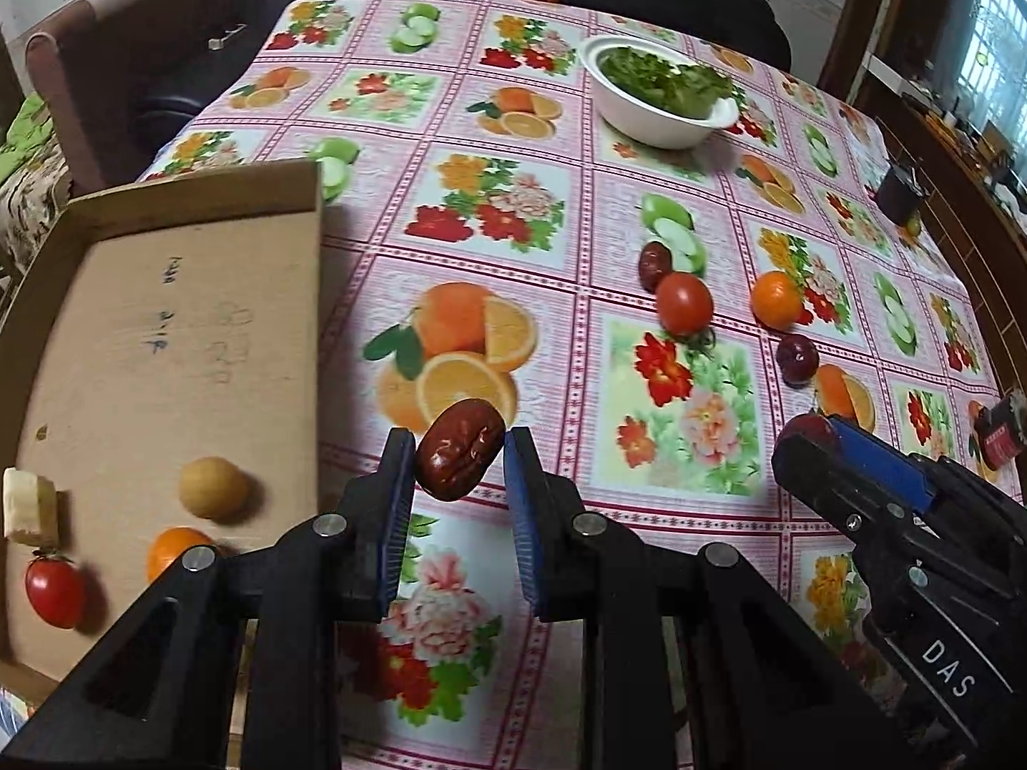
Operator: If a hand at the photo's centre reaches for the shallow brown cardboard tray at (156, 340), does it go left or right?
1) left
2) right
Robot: 1
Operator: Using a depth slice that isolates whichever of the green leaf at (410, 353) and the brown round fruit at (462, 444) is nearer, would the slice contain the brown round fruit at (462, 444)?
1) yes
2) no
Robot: 1
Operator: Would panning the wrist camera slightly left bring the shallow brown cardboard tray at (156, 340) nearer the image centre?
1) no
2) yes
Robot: 2
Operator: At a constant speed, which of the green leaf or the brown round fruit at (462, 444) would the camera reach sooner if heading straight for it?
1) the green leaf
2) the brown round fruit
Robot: 2
